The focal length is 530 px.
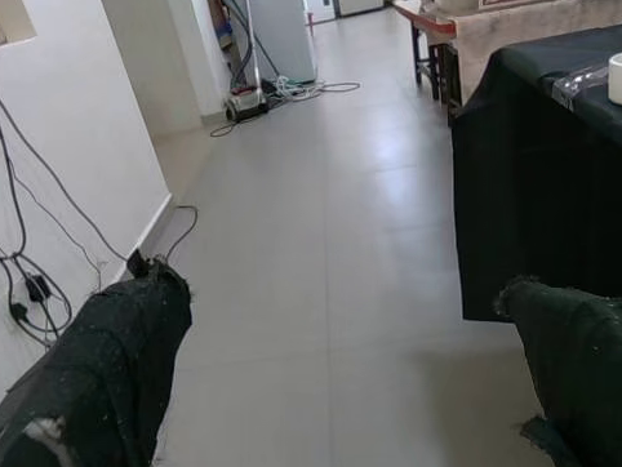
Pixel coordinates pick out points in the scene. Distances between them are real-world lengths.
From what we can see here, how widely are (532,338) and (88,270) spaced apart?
150.5 cm

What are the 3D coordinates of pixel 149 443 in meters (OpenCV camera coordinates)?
(-0.024, 0.032, 0.080)

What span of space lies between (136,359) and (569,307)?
0.220 ft

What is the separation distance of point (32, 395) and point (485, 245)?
891 mm

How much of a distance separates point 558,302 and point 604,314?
0.41 inches

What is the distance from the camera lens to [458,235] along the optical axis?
92.5 centimetres

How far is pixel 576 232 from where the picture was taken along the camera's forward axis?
81.2cm

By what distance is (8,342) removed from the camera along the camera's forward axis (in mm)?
1118

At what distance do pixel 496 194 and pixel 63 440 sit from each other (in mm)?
826

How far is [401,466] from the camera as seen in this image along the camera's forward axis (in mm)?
925

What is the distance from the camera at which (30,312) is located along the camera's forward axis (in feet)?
3.909

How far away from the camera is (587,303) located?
8.1 centimetres

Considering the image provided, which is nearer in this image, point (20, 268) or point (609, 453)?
point (609, 453)

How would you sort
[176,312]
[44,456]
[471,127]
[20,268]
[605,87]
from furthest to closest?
[20,268] > [471,127] > [605,87] > [176,312] > [44,456]

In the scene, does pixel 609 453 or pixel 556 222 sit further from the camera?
pixel 556 222

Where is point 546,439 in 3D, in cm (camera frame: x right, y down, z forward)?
(3.8, 3.3, 8.6)

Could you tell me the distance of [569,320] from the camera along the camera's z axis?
83 millimetres

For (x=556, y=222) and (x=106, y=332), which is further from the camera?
(x=556, y=222)

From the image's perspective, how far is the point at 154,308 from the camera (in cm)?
8.8

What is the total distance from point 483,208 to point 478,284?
0.169m

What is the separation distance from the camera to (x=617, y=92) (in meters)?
0.454

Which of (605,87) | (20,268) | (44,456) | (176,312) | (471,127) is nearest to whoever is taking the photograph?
(44,456)

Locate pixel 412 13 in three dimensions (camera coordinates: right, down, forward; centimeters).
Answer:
(25.1, -54.5, 129.4)
